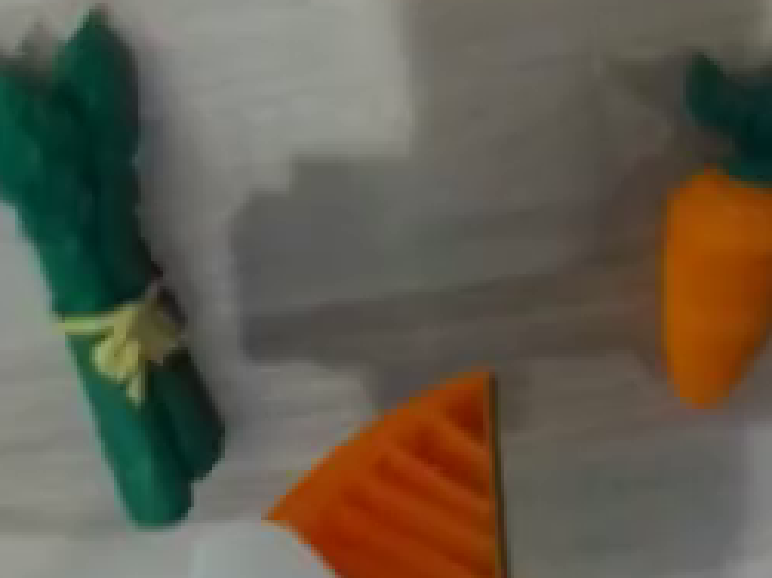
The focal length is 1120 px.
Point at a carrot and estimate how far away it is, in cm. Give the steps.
Location: (736, 216)
Endpoints: (714, 404), (765, 70)
Size in the image = √((765 - 714)² + (404 - 70)²) = 338 px
Real size ≈ 6.9 cm
Distance from the camera = focal length × real size / size in the image = 1120 × 6.9 / 338 = 22.9 cm
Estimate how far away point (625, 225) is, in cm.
24.8
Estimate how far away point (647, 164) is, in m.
0.242
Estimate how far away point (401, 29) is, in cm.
22.6
